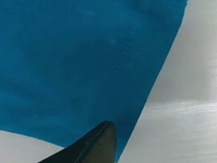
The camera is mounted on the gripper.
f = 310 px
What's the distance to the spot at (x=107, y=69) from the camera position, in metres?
0.161m.
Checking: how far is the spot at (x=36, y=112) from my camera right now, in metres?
0.177m.
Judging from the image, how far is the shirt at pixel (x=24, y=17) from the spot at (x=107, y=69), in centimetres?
4.5cm.
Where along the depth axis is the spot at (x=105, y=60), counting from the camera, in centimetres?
15.9cm.
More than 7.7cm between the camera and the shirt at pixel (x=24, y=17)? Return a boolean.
True
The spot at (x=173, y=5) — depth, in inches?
5.6in.
